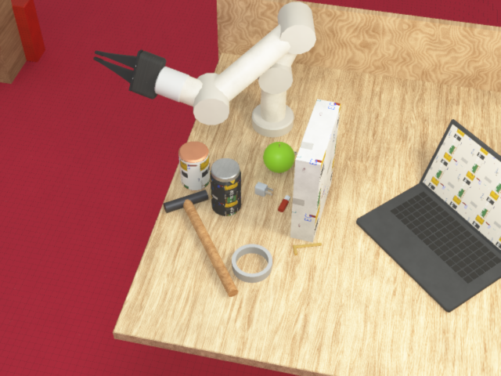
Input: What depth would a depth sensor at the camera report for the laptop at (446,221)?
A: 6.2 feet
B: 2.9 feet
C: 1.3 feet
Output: A
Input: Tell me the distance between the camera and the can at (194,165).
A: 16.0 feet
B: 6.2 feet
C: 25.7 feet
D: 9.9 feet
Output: B
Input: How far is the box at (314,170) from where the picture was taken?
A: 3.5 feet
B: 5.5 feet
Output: B
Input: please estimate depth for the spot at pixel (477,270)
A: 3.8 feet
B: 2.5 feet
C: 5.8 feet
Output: C
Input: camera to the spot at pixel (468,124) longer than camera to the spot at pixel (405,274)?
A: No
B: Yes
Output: B
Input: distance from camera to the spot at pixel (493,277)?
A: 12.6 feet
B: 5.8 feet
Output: B
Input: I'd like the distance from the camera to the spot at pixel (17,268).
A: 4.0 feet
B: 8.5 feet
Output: B
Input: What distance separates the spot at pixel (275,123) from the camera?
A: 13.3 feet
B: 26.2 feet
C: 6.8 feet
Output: C
